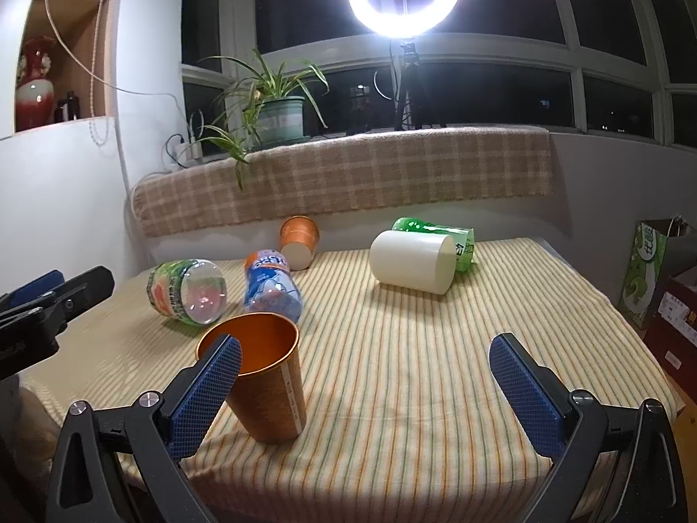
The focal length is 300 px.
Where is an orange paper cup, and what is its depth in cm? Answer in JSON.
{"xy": [265, 397], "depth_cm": 16.0}
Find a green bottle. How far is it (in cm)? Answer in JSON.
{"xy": [463, 236], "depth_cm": 38.4}
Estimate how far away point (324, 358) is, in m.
0.278
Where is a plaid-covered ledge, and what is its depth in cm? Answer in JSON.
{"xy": [367, 171], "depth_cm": 51.4}
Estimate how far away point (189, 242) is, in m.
0.598
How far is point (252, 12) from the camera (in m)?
0.983
